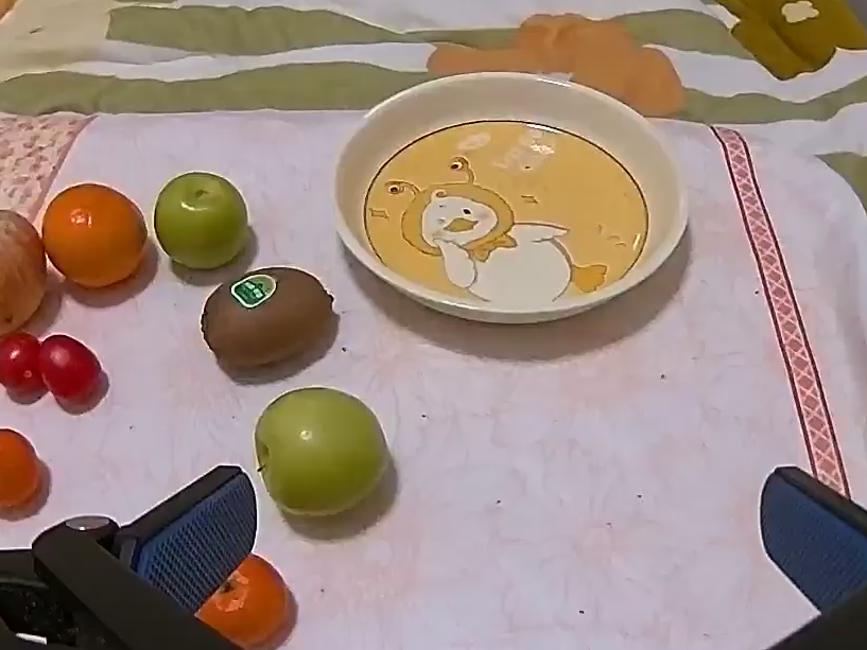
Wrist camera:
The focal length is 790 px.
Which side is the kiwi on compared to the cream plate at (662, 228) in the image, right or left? left
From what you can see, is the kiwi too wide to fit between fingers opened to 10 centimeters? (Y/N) N
